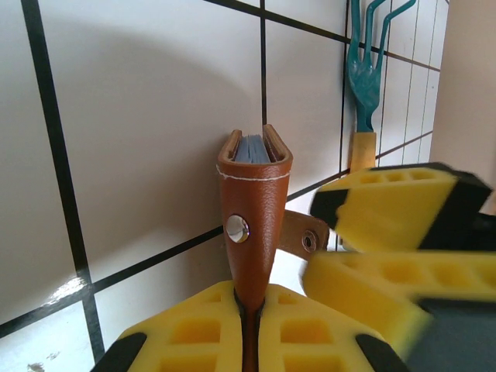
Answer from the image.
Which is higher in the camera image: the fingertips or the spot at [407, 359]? The fingertips are higher in the camera image.
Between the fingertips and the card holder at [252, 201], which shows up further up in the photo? In the photo, the card holder at [252, 201] appears further up.
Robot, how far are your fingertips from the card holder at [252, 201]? 4 centimeters from the fingertips.
